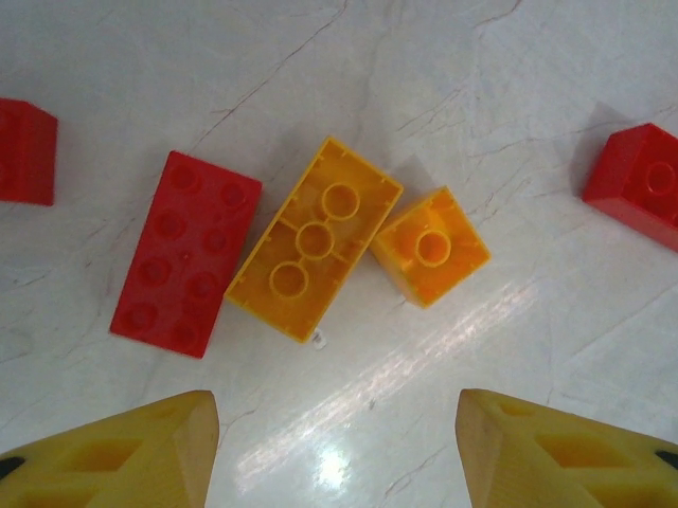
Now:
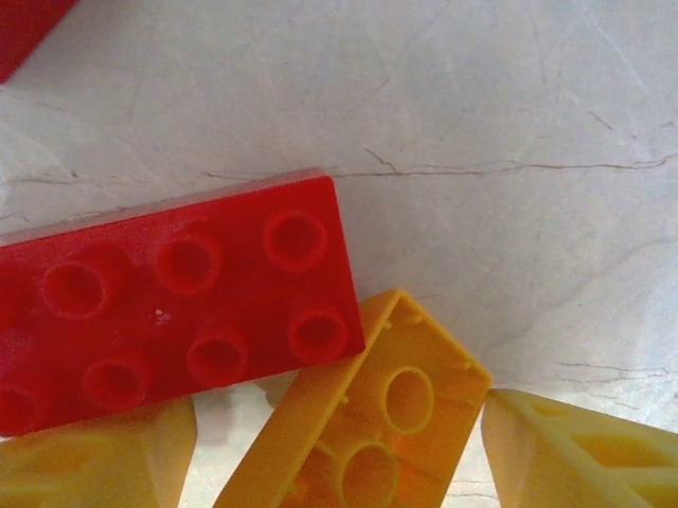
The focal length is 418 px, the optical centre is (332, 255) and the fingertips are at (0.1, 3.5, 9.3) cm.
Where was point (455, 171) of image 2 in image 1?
[255, 89]
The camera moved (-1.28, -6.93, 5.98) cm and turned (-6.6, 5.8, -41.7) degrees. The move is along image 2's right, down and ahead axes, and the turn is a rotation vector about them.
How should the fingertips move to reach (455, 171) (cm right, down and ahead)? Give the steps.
Match in image 1: (255, 89)
Lens distortion: small
Without the rotation = (255, 89) rotated by (6.6, -5.8, 41.7) degrees = (366, 7)
Shift in y = 7 − 171 = -164 px
Pixels from centre = 7 − 255 = -248 px
Depth = (focal length × move down − pixels from centre × move ahead) / shift = (418 × (-6.93) − (-248) × 5.98) / (-164) = (-2896.74 − (-1483.04)) / (-164) = -1413.7 / (-164) = 8.6 cm
Right of the camera = (x − centre x) × depth / focal length = (455 − 332) × 8.6 / 418 = 2.5 cm
Down from the camera = (y − centre y) × depth / focal length = (171 − 255) × 8.6 / 418 = -1.7 cm
From the fingertips = (right, down, depth) − fingertips = (2.5, -1.7, 8.6) − (0.1, 3.5, 9.3) = (2.4, -5.2, -0.7) cm
Would the fingertips close on that exact spot? no
